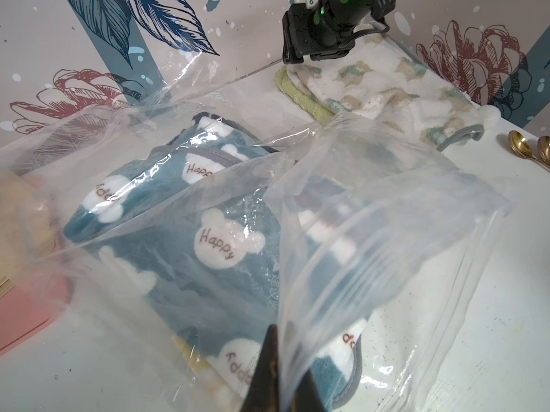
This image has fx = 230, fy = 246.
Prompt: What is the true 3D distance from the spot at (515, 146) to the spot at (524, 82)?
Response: Around 169 millimetres.

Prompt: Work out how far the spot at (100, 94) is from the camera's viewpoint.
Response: Around 458 millimetres.

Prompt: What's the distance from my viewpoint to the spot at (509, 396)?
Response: Around 249 millimetres.

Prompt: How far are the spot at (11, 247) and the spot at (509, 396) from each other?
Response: Around 668 millimetres.

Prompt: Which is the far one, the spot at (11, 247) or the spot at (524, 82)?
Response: The spot at (524, 82).

